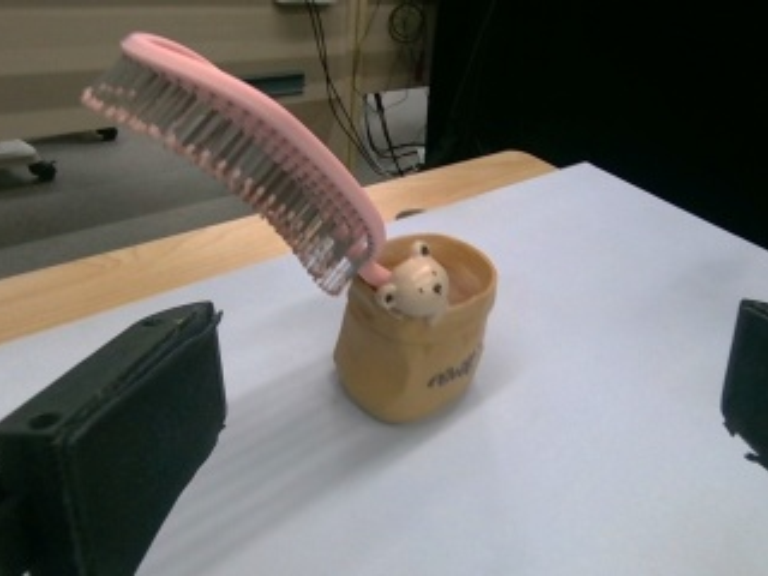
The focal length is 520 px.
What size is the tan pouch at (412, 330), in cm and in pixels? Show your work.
Real size: about 10.6 cm
Edge pixels: (390, 420), (437, 234)
Apparent size = sqrt((437 - 390)^2 + (420 - 234)^2) = 192 px
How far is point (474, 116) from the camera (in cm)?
150.7
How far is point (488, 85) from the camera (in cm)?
146.0
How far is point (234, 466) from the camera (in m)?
0.251
